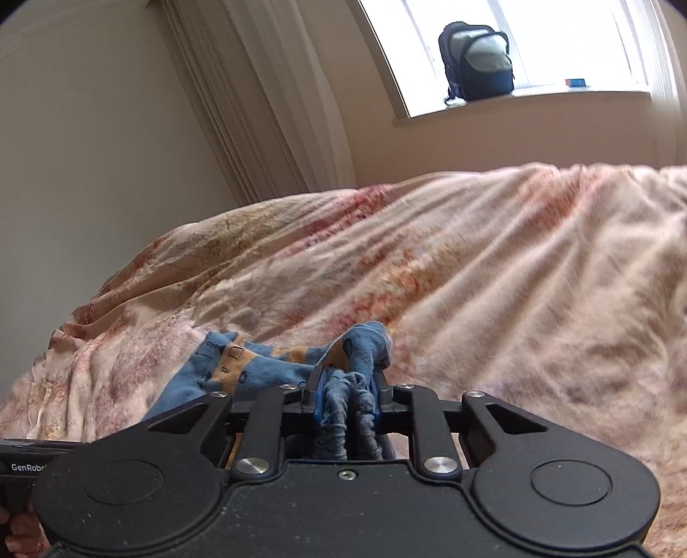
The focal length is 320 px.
<question>Does the camera see the spot at (x=295, y=420) at a greater distance than the spot at (x=340, y=269)?</question>
<answer>no</answer>
<question>what is distance of the spot at (x=290, y=169) to the camera
Reply in plain English.</question>
<answer>Looking through the camera, the spot at (x=290, y=169) is about 188.6 cm away.</answer>
<question>Please report the distance between the lens and the spot at (x=334, y=148). Reply in plain English.</question>
<answer>The spot at (x=334, y=148) has a depth from the camera of 158.8 cm.</answer>
<question>does the spot at (x=483, y=456) sit closer to the lens than the spot at (x=571, y=289) does</question>
<answer>yes</answer>
